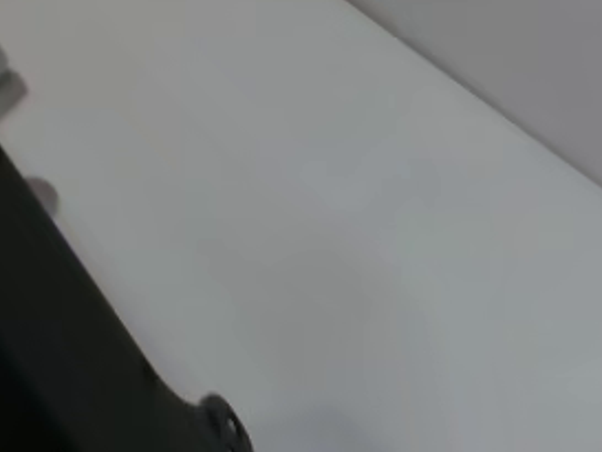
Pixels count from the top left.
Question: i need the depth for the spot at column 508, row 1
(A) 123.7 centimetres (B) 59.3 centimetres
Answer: B

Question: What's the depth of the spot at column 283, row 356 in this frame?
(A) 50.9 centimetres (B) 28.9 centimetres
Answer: A

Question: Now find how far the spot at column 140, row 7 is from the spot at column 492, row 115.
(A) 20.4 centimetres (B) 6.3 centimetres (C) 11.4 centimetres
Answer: A

